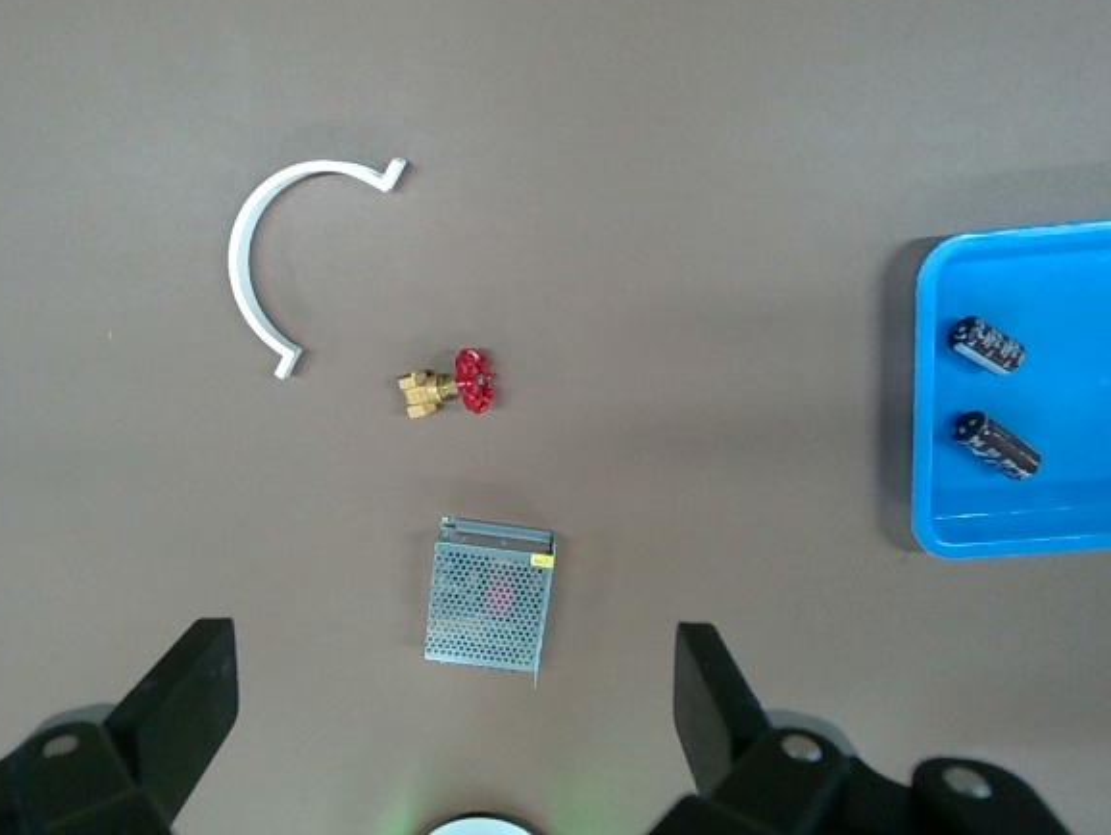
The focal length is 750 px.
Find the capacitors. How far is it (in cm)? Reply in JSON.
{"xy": [990, 345], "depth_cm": 56.8}
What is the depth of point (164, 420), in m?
0.640
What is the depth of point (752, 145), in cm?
57.7
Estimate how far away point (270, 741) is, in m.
0.700
